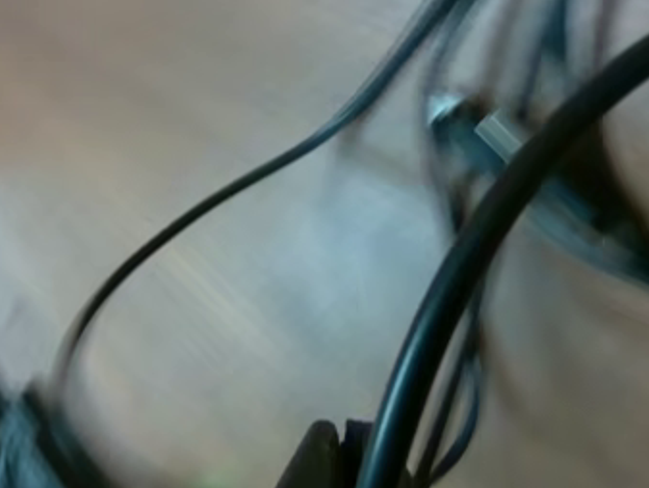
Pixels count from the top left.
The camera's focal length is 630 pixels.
Pixel (351, 128) or pixel (81, 70), which one's closer? -> Pixel (351, 128).
Say the depth of pixel (137, 290). -> 11.6 inches.
Tell me which of pixel (172, 2) and pixel (403, 220) is more distant from the lens. -> Pixel (172, 2).
Quick sanity check: pixel (235, 232) more than 16 inches out from the camera? Answer yes or no. -> No.
Can you tell how far pixel (195, 33) is from the camera? -> 8.2 inches.
Say how far pixel (137, 290) is from pixel (195, 33). -> 5.2 inches.
